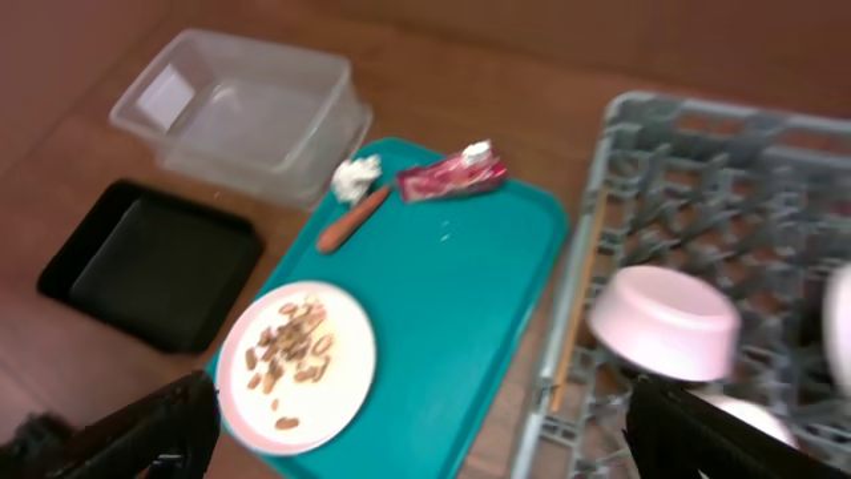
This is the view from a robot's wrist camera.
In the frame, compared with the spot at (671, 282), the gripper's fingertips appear lower.
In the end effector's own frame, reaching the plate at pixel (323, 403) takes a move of 11 centimeters to the left, 28 centimeters down and 27 centimeters forward.
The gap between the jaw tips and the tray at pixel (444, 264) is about 42 centimeters.
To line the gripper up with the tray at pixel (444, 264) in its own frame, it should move 2 centimeters to the right and 17 centimeters down.
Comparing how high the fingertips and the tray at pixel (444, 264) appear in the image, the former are lower.
